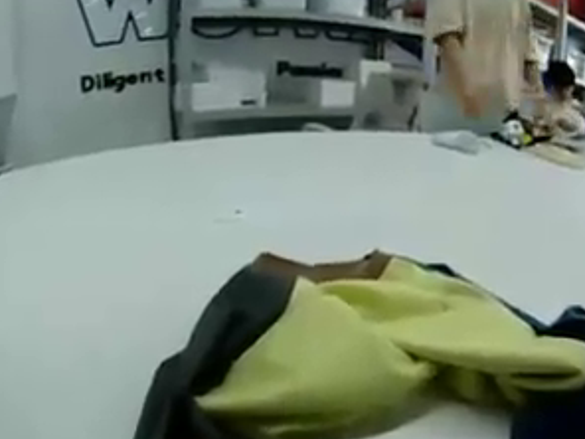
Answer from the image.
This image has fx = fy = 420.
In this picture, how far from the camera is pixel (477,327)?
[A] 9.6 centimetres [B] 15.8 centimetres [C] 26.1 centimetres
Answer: C
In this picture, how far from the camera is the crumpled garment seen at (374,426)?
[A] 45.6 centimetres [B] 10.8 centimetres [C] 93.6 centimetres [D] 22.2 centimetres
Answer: D
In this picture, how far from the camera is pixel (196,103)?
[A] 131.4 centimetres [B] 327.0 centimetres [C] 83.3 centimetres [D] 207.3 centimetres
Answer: D
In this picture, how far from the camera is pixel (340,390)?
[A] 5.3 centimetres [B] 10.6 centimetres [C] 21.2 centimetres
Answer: C
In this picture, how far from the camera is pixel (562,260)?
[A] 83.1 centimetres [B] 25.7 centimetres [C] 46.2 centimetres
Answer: C
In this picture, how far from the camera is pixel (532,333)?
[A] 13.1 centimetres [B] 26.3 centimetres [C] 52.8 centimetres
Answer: B
